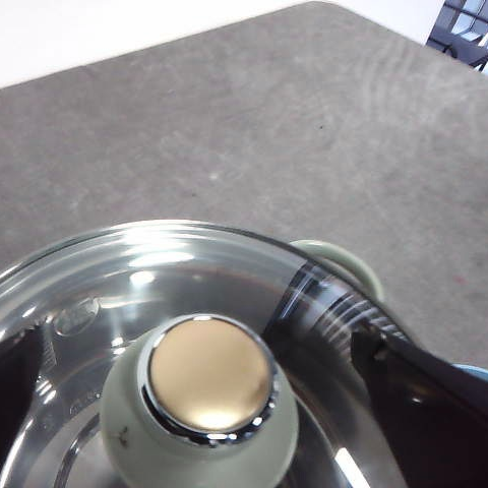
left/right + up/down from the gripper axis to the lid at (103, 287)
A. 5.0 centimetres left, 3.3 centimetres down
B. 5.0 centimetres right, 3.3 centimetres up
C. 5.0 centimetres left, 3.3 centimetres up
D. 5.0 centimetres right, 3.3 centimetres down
A.
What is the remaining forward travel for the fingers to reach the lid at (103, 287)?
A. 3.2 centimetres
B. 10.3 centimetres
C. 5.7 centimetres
B.
